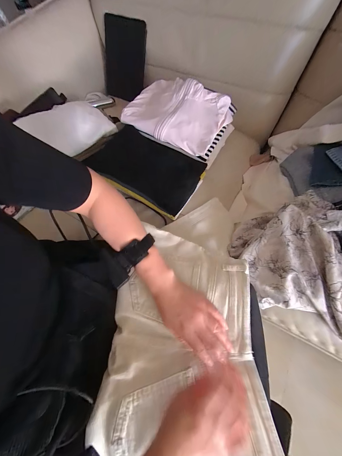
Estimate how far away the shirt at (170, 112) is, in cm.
53.8
